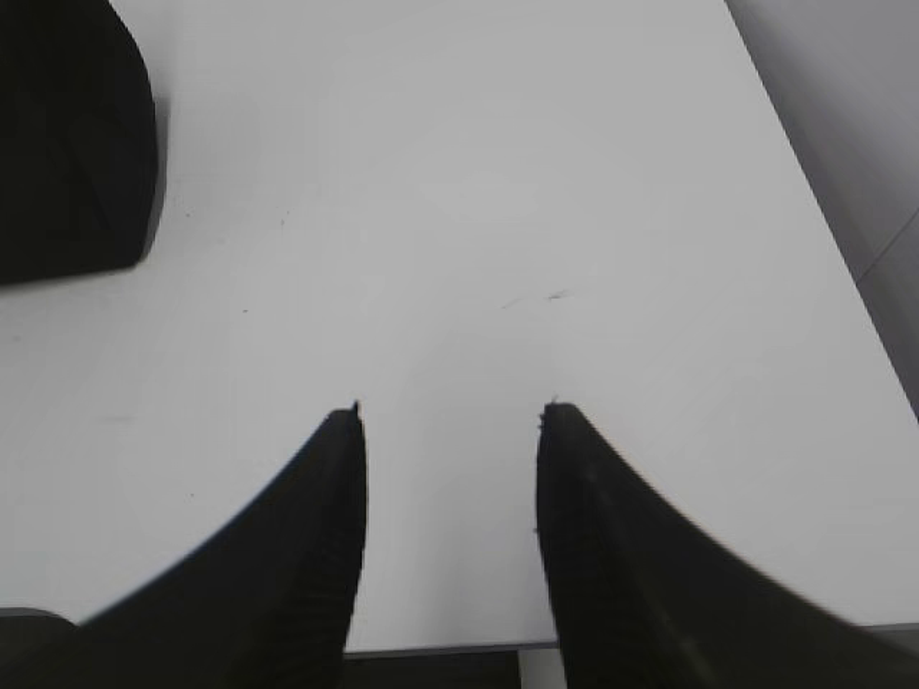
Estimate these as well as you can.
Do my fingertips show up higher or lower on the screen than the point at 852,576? higher
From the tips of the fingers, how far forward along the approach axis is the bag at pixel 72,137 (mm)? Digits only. 260
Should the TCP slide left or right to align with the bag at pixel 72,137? left
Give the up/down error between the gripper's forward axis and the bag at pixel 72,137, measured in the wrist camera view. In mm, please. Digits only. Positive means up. 10
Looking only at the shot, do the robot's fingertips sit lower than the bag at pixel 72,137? yes
